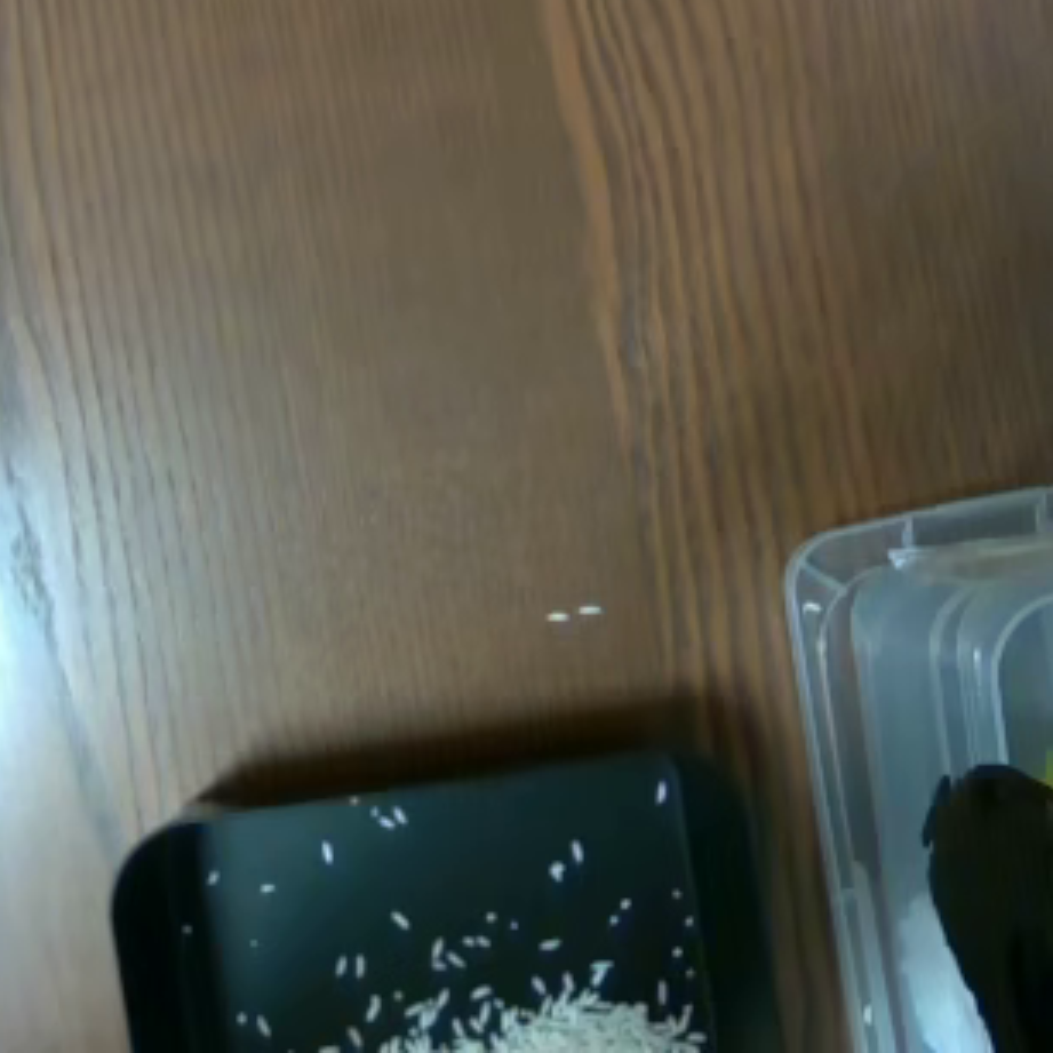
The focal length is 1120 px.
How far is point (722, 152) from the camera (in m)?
0.369
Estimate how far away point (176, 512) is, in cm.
36.0
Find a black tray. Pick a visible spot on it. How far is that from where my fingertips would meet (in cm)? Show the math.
Where the fingertips would meet: at (384, 832), depth ≈ 9.5 cm
Black tray: at (451, 848), depth ≈ 36.0 cm
Forward = object depth - fingertip depth = 36.0 - 9.5 = 26.5 cm
Right of the fingertips ≈ 1.9 cm
Down from the fingertips ≈ 9.9 cm
Distance = √(forward² + right² + down²) = √(26.5² + 1.9² + 9.9²) = 28.4 cm
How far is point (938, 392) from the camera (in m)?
0.371
